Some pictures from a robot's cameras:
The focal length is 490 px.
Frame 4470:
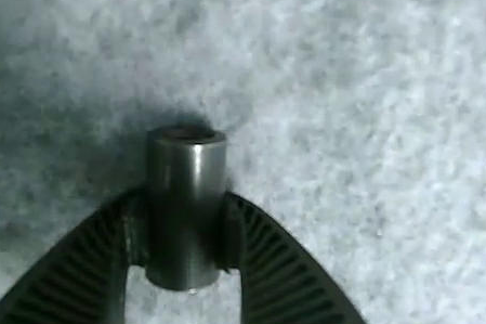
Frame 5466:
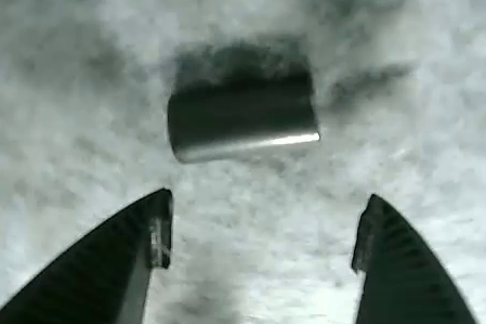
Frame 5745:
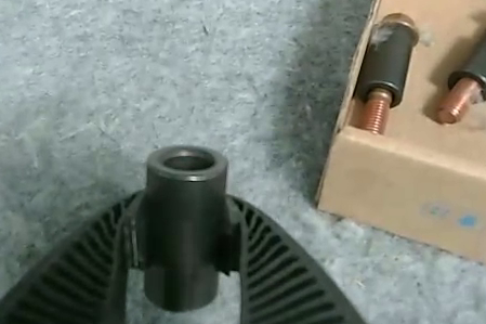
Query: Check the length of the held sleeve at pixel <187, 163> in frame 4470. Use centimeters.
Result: 3.7
